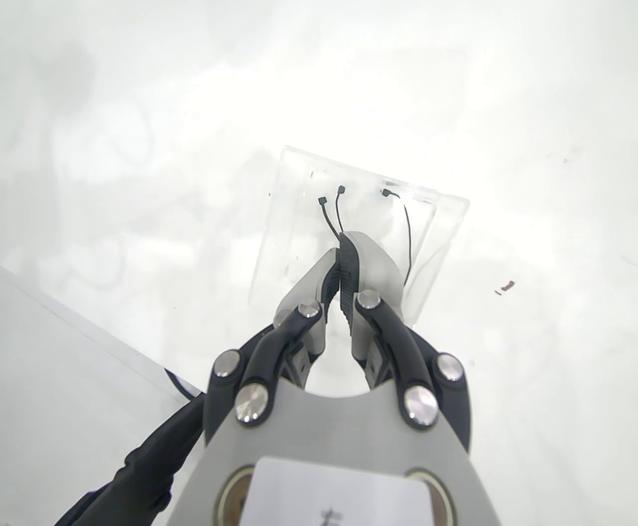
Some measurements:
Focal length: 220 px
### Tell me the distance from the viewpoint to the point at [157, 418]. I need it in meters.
Around 1.210 m

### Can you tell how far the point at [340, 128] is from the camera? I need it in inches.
Around 5.5 in

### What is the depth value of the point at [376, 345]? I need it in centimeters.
Around 7.8 cm

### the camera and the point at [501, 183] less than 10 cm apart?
No

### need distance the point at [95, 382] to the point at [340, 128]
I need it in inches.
Around 77.3 in

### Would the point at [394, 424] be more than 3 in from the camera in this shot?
No

